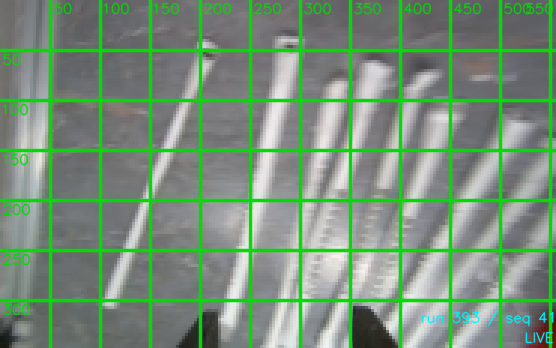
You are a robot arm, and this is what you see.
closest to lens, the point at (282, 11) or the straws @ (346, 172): The point at (282, 11).
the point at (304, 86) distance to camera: 192 millimetres.
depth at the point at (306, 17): 179 millimetres.
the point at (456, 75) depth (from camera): 182 millimetres.
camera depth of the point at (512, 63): 177 millimetres.
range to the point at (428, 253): 220 millimetres.
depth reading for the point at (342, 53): 183 millimetres.
